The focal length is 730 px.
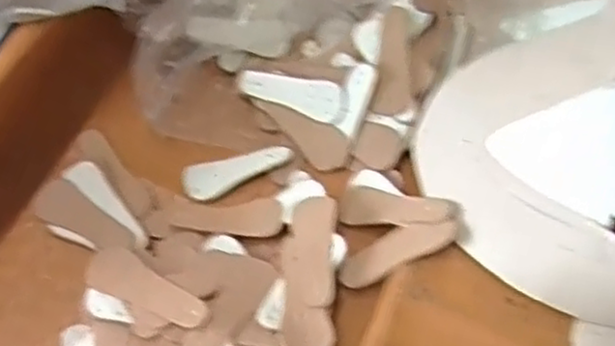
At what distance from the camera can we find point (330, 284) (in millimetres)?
355

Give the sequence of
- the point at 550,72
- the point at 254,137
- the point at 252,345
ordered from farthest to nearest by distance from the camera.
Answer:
the point at 254,137, the point at 550,72, the point at 252,345

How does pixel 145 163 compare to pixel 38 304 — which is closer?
pixel 38 304

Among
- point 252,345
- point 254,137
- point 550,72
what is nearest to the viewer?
point 252,345

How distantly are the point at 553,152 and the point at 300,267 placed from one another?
0.137m

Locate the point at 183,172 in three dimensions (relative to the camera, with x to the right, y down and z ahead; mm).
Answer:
(-69, 0, 405)

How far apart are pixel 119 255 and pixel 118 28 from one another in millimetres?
144

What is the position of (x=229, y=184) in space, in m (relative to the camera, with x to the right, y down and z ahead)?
(-0.043, 0.006, 0.400)

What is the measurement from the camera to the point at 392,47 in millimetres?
413

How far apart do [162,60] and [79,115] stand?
60 mm

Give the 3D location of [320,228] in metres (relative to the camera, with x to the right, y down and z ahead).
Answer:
(0.007, 0.028, 0.372)

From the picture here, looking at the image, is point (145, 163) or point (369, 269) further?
point (145, 163)

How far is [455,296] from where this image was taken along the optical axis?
365 millimetres

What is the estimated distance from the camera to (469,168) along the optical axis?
382 mm

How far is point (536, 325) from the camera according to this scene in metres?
0.358

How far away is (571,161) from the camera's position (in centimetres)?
35.9

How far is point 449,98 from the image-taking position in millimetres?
395

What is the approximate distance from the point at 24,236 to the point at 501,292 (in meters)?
0.246

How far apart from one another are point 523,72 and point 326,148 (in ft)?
0.368

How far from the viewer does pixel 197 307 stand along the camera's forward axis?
0.334 m

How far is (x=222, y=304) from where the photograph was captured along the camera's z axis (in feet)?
1.121

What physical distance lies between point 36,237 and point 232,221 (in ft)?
0.339

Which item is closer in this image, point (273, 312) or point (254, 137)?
point (273, 312)
